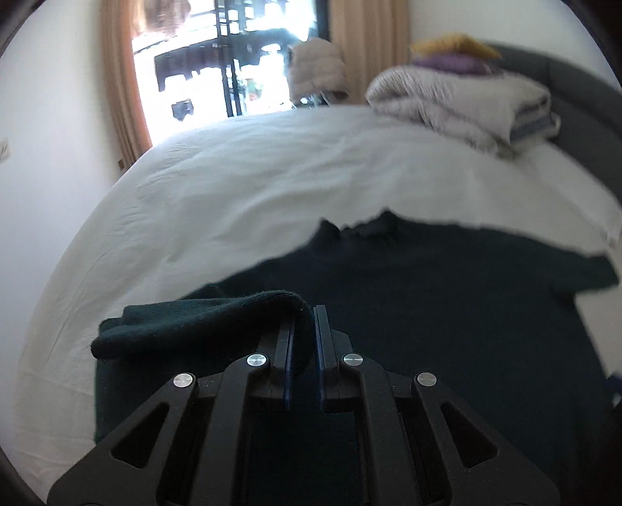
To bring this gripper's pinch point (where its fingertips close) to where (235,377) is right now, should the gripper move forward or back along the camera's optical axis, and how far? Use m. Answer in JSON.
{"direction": "back", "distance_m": 0.065}

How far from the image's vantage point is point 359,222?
0.973 ft

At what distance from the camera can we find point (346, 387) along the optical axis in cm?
6.7

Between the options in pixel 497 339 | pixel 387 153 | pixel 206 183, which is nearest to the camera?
pixel 497 339

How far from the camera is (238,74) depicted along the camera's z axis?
5.971ft

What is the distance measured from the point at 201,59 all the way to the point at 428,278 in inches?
149.05

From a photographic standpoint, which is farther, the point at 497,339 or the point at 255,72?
the point at 255,72

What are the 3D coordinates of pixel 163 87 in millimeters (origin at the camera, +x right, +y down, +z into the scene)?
(-2021, -2329, 2413)

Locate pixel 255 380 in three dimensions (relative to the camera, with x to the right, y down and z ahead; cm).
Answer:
(-1.6, 4.3, 7.0)

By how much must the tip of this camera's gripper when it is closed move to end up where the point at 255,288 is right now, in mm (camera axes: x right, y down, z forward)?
(-43, -1, 78)

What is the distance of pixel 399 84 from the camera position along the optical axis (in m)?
0.953

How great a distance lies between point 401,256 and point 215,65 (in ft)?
12.039

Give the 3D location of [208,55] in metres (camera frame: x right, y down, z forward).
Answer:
(-1.349, -2.723, 2.321)

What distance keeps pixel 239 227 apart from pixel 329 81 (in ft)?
6.409

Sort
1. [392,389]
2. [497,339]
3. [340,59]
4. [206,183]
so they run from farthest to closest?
[340,59] → [206,183] → [497,339] → [392,389]

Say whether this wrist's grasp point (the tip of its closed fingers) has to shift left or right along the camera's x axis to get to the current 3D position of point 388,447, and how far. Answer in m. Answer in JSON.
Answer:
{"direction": "right", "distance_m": 0.019}

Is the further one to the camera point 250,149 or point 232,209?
point 250,149

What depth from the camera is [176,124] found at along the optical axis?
275.4cm

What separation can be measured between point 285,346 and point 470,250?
25.4cm

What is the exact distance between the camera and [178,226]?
30.4cm

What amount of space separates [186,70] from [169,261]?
3.671 metres

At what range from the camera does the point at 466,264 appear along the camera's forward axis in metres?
0.221

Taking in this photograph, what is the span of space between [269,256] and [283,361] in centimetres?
17.4

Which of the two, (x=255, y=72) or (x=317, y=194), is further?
(x=255, y=72)

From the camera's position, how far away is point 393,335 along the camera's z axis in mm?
168

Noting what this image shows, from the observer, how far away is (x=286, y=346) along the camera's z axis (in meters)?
0.088

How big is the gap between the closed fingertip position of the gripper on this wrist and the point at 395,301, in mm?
99
